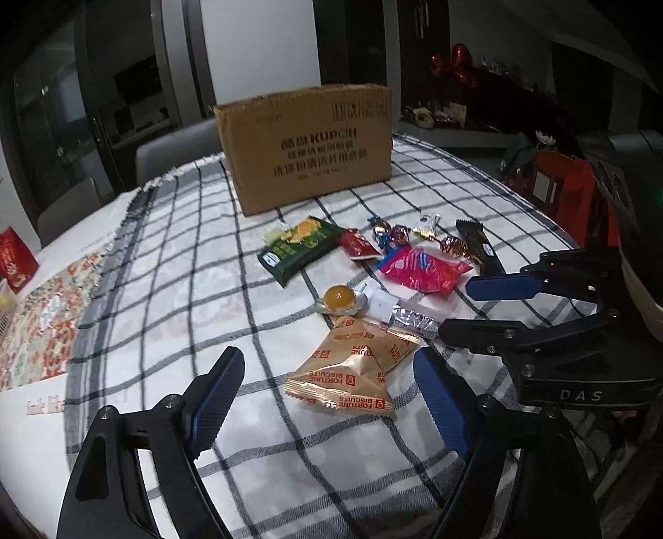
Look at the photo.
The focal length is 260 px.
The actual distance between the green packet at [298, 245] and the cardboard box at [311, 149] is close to 14 centimeters.
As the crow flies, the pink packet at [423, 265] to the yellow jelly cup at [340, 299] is 8 centimeters.
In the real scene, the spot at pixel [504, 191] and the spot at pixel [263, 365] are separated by 46 centimeters, point to point.
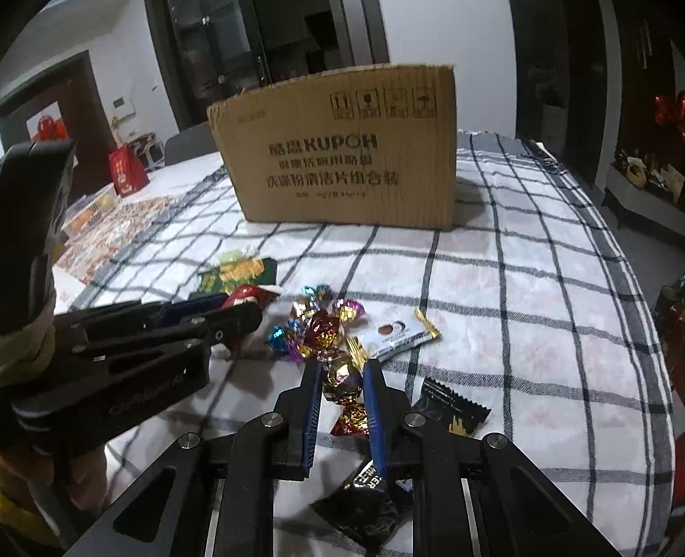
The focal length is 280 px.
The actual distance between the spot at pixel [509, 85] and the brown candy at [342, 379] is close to 142 centimeters.
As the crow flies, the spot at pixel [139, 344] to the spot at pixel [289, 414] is 7 centimeters.
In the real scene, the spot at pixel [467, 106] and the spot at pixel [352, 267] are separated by 128 centimeters, point to point.
